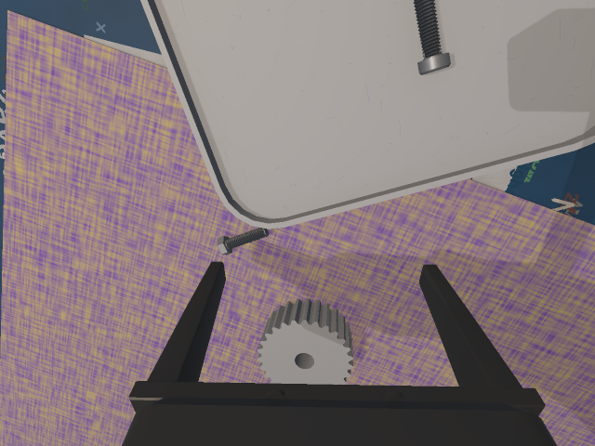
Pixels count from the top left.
Tell me whether the jaws would still fall short of the tray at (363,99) once pushed 5cm along their axis.
Options: No | Yes
=> No
How far must you still advance to be level with the bolt at (429,38)?
Options: 5.0cm | 17.7cm | 9.4cm | 2.7cm
=> 2.7cm
Does the bolt at (240,240) appear on the right-hand side relative to the gripper?
Options: No | Yes
=> No
What's the distance from the claw tips to the gear?
Options: 3.9cm | 8.0cm | 5.6cm
=> 3.9cm
Sighting down the gripper, is the bolt at (429,38) within 5cm of that line?
Options: No | Yes
=> No
